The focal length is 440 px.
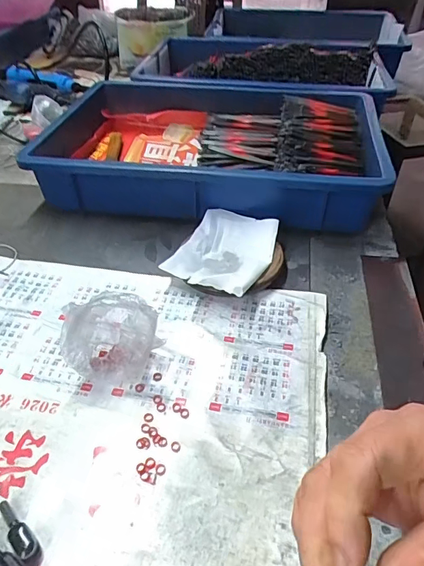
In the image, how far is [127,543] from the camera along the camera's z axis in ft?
0.913

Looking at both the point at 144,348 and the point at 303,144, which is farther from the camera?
the point at 303,144

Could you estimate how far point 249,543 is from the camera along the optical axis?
0.277m

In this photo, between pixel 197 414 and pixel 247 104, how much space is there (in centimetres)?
54.0

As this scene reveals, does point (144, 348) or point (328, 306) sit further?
point (328, 306)

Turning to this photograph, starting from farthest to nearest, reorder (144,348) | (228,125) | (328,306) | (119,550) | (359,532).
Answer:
1. (228,125)
2. (328,306)
3. (144,348)
4. (119,550)
5. (359,532)

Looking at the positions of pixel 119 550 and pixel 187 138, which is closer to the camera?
pixel 119 550

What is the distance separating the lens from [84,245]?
1.696 feet

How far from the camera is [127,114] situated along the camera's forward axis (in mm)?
748

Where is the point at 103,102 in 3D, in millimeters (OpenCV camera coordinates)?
(-184, -307, 749)

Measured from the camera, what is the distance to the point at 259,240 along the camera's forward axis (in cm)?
49.2

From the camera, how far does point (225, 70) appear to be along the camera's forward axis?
2.937 ft

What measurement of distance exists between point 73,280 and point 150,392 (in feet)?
0.557

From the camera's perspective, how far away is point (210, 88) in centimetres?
71.6

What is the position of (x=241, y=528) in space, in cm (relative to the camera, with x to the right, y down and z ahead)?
(1.9, 15.8, 28.3)

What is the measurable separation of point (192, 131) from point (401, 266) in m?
0.427

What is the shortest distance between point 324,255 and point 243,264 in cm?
9.6

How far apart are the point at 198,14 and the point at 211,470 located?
80.69 inches

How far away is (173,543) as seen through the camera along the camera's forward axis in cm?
27.8

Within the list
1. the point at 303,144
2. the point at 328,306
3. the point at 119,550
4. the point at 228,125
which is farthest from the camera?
the point at 228,125

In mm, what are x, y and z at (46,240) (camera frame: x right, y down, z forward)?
(-199, -51, 530)

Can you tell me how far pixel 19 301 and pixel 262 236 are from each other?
0.267m

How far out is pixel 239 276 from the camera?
1.516 feet
